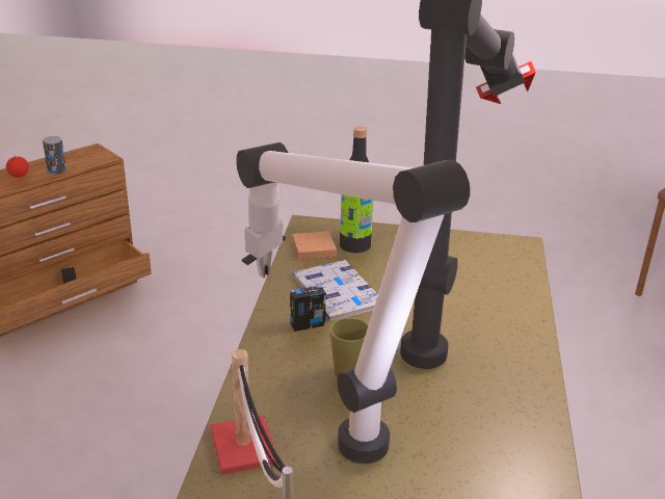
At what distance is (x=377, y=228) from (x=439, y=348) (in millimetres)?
549

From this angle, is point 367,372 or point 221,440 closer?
point 367,372

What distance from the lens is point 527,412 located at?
58.03 inches

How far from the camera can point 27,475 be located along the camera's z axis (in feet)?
7.941

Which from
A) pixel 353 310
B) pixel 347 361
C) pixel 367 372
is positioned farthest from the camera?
pixel 353 310

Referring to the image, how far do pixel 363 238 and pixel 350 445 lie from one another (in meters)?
0.686

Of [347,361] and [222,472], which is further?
[347,361]

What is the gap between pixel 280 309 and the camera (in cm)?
173.6

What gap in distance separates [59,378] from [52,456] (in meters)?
0.377

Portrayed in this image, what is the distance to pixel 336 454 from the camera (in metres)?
1.370

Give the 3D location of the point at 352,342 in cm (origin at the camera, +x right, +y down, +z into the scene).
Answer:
(3.7, 16.8, 147.6)

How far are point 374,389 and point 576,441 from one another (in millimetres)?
1544

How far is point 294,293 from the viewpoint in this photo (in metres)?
1.642

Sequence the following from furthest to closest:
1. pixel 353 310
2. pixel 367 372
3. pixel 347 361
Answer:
pixel 353 310 → pixel 347 361 → pixel 367 372

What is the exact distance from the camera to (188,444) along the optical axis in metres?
2.548

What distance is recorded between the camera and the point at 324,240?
1.953 meters

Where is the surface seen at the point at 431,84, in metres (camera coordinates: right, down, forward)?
(0.156, -0.260, 1.287)

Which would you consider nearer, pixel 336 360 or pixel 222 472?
pixel 222 472

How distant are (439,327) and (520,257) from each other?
48.0cm

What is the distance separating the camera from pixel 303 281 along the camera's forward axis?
5.941ft

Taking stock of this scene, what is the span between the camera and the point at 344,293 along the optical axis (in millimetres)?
1771

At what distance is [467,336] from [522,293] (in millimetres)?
219

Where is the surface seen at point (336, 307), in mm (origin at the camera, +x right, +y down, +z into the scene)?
(8, 122, 1726)
